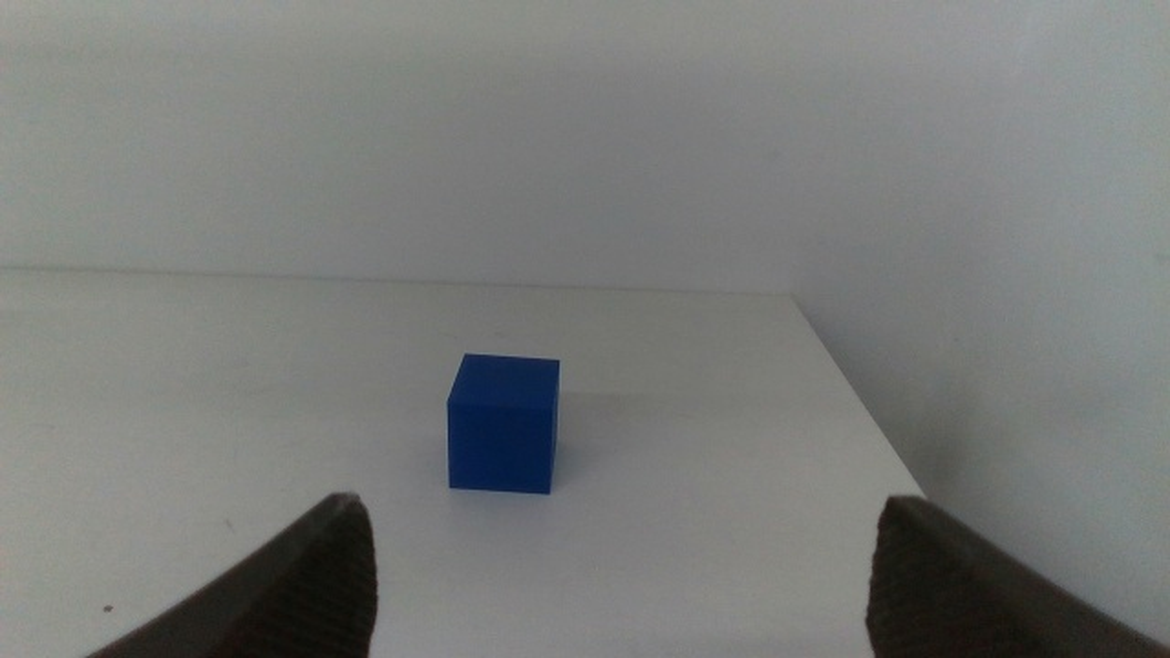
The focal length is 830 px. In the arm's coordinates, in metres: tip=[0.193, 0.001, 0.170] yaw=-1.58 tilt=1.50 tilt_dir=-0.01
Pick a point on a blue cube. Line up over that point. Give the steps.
Blue cube: pixel (503, 424)
Where the gripper would land: below the picture
Error right in the picture ≈ -0.036 m
Error up in the picture ≈ 0.246 m
Picture right, in the arm's axes = (cos(yaw), sin(yaw)) = (cos(-1.58), sin(-1.58)) = (-0.009, -1.000)
Picture up, in the arm's axes = (-sin(yaw), cos(yaw)) = (1.000, -0.009)
Move = error right · picture right + error up · picture up = -0.036 · (-0.009, -1.000) + 0.246 · (1.000, -0.009) = (0.246, 0.034) m
Target = tip + move = (0.193, 0.001) + (0.246, 0.034) = (0.439, 0.035) m
Distance to move = √(0.246² + 0.034²) = 0.248 m
Lined up already (within 0.02 m)? 0.248 ≥ 0.02, so no
